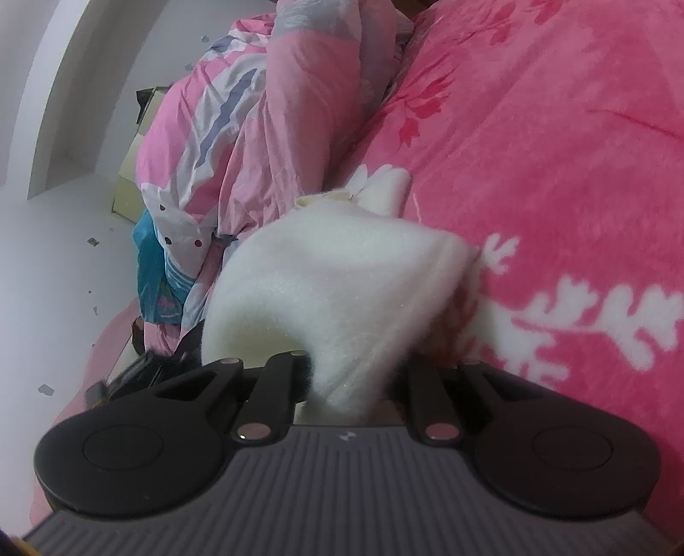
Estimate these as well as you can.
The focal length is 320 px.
Q1. Tell me the distance between the bedspread near 556,171 and the spot at 223,103.
A1. The distance is about 66.7 centimeters.

Q2. The bed near 257,128 is how far from the camera?
A2. 52.1 centimeters.

Q3. Determine whether the spot at 151,312 is located at a distance greater than 57 centimeters from the camera.
A3. Yes.

Q4. what's the real distance the bed near 257,128 to the spot at 151,312
A4. 71.0 centimeters or so.

Q5. Which is nearer to us in this shot, the spot at 105,358 or the bedspread near 556,171?
A5. Looks like the bedspread near 556,171.

Q6. If you measured from the camera, would the spot at 177,52 or the spot at 554,303 be closer?
A6. Should be the spot at 554,303.

